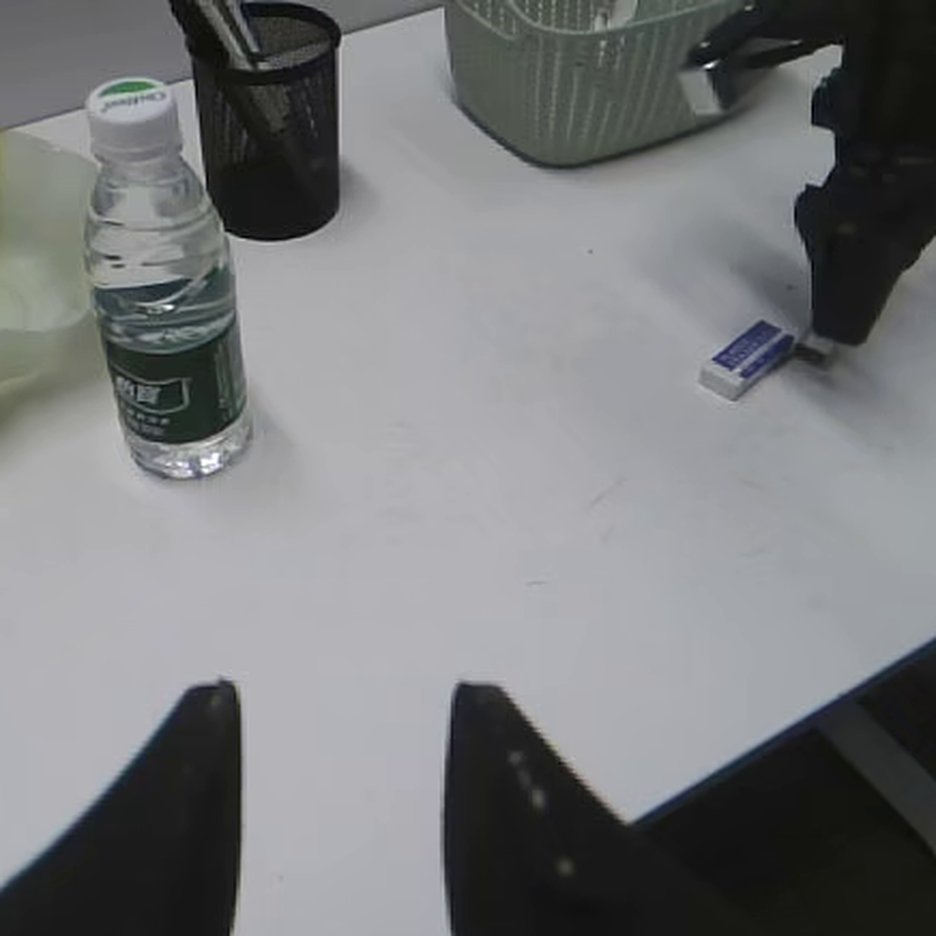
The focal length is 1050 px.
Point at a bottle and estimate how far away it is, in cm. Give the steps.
Position in the image: (157, 256)
Edge pixels: (92, 289), (230, 266)
Apparent size = √((230 − 92)² + (289 − 266)²) = 140 px
True size ≈ 5.4 cm
Distance from the camera = focal length × true size / apparent size = 1050 × 5.4 / 140 = 40.5 cm
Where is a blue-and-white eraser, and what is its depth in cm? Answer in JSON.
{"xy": [739, 366], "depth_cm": 50.5}
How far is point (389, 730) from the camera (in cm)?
39.5
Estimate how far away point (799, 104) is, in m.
0.68
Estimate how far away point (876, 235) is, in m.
0.43
